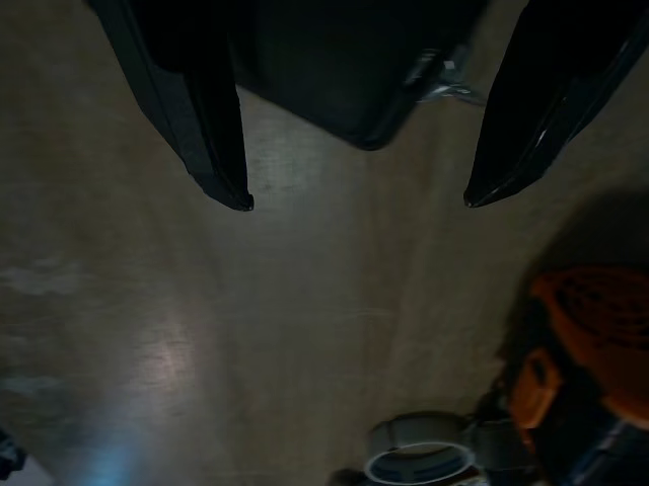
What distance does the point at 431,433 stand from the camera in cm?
31.8

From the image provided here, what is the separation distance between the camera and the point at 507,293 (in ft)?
0.743

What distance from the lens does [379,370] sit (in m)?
0.274

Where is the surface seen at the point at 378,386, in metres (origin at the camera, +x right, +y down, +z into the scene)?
(0.038, 0.098, 0.288)

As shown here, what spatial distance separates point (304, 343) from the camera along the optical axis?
0.815 ft

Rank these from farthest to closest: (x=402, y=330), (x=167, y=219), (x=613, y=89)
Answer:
1. (x=402, y=330)
2. (x=167, y=219)
3. (x=613, y=89)

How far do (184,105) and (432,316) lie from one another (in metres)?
0.201

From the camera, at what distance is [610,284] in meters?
0.207

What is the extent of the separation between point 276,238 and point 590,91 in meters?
0.142

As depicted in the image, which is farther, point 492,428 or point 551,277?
point 492,428

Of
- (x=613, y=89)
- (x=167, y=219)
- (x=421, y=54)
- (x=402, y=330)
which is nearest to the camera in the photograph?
(x=613, y=89)

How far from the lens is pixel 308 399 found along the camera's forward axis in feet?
0.966

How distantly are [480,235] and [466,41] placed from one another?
9.7 cm

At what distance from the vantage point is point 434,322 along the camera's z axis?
0.241 meters

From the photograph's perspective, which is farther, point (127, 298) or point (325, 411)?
point (325, 411)

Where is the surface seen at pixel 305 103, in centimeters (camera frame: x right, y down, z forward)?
(-0.7, -5.1, 13.9)

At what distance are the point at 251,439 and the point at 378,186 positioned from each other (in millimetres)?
262

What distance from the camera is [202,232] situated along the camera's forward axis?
0.599 feet

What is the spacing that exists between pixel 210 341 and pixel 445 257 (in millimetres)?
144

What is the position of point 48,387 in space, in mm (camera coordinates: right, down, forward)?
(-180, 89, 258)

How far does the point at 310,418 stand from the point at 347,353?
9.1cm

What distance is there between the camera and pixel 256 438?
1.093 feet

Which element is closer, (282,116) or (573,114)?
(573,114)
